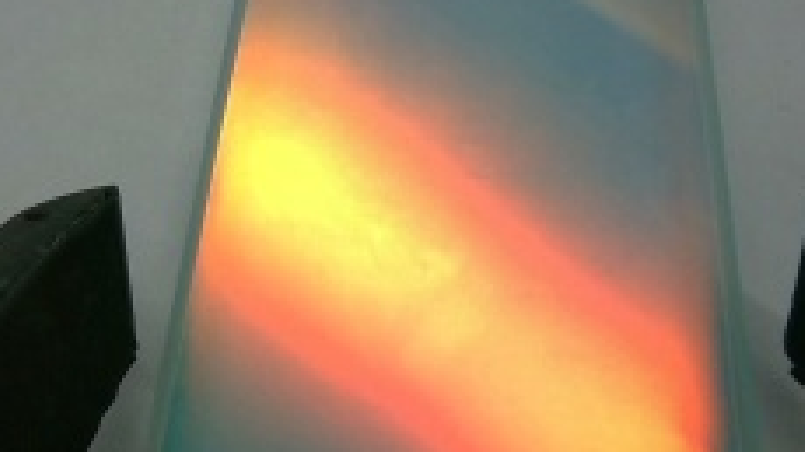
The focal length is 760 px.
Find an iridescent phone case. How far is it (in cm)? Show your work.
Position in the image: (456, 208)
Edges: (208, 171), (719, 171)
Apparent size = 719 − 208 = 511 px
Actual size ≈ 7.8 cm
Depth = focal length × actual size ÷ apparent size = 760 × 7.8 ÷ 511 = 11.6 cm
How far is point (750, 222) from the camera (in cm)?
11.4
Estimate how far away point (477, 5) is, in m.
0.128
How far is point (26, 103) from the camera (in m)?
0.123
